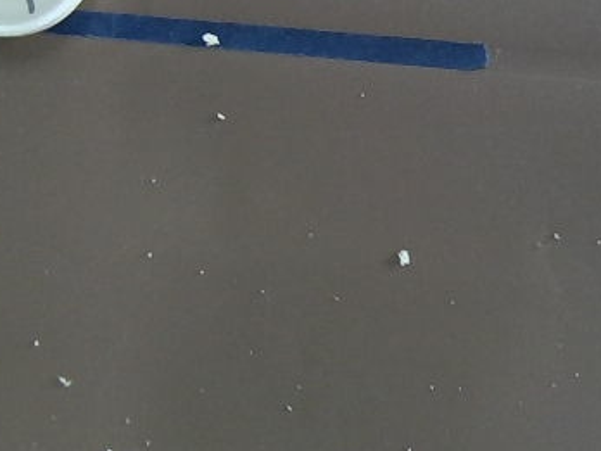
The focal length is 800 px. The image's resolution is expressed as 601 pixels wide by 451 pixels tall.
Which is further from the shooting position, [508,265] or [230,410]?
[230,410]

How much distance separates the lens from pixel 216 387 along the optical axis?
0.304 m

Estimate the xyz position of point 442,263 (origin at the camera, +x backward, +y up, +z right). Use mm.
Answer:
(-284, -14, 51)

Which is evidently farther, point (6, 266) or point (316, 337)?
point (6, 266)

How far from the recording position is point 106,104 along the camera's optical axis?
304mm

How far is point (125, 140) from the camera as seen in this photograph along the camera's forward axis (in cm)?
30.3

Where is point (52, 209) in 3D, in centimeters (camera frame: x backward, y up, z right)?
(-31.1, 0.6, -9.2)

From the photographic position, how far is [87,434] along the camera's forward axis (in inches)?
12.38

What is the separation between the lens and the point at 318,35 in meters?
0.286

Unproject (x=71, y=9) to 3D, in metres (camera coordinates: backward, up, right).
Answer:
(-0.297, 0.079, -0.083)

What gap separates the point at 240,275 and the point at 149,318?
38mm

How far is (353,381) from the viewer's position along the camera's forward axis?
0.963ft

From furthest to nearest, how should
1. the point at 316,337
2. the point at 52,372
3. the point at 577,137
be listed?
1. the point at 52,372
2. the point at 316,337
3. the point at 577,137

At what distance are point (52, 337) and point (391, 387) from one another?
12.8cm

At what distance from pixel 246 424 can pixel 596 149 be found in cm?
16.1

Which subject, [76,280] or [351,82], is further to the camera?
[76,280]

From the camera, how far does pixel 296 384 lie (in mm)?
298

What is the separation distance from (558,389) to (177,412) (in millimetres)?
139

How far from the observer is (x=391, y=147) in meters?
0.284

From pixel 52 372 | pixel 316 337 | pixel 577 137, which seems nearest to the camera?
pixel 577 137

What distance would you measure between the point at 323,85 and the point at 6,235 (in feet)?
0.435

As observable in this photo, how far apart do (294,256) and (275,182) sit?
0.028m

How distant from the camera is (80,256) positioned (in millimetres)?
310
